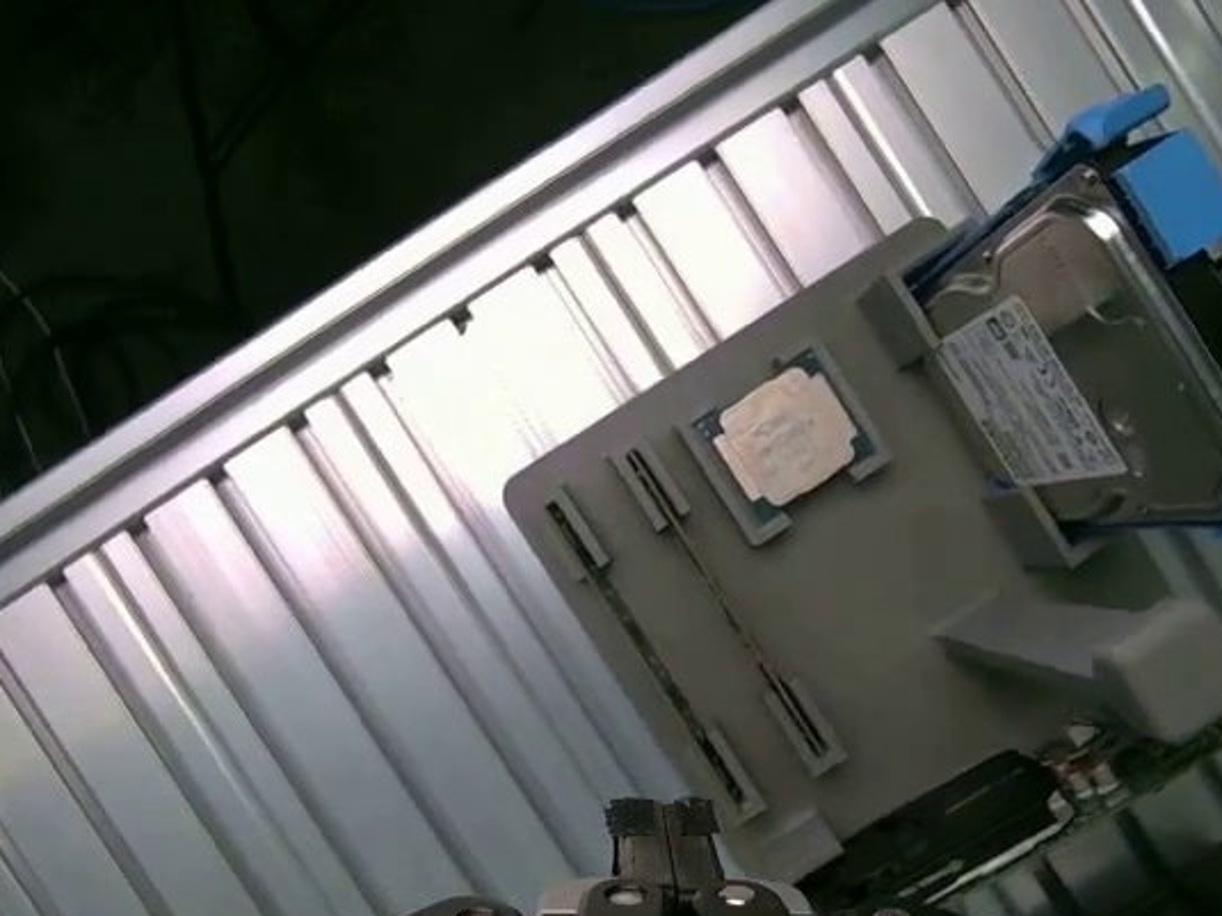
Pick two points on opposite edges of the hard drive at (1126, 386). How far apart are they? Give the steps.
Actual size: about 9.8 cm
Edges: (1022, 209), (1207, 521)
Size in pixels = sqrt((1207 - 1022)^2 + (521 - 209)^2) = 363 px
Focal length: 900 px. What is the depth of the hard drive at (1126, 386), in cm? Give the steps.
Depth = focal length * actual size / size in pixels = 900 * 9.8 / 363 = 24.3 cm
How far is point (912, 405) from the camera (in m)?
0.35
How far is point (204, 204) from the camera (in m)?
1.18
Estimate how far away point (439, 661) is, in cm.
36.8
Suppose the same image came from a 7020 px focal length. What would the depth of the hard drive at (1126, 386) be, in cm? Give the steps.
Depth = focal length * actual size / size in pixels = 7020 * 9.8 / 363 = 189.5 cm
